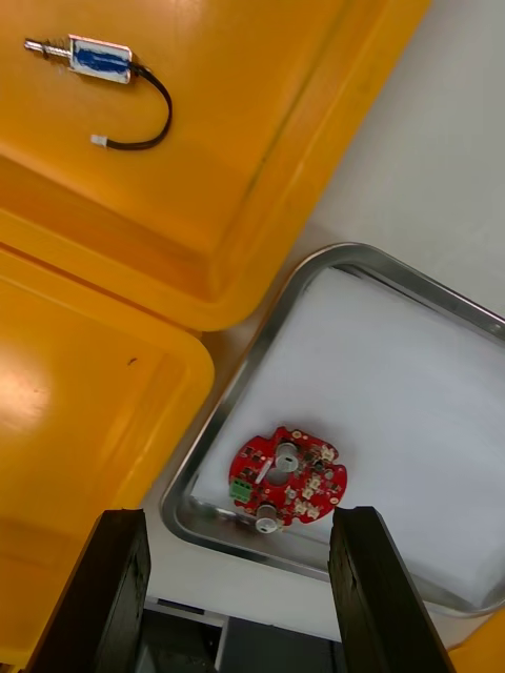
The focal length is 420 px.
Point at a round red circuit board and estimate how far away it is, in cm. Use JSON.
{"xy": [316, 482], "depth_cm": 31.6}
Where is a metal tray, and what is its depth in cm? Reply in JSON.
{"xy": [179, 510], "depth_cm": 31.5}
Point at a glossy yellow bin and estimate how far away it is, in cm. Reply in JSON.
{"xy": [86, 403], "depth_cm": 29.1}
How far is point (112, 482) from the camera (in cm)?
27.2
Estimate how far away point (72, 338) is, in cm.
27.0
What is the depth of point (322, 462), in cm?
31.2
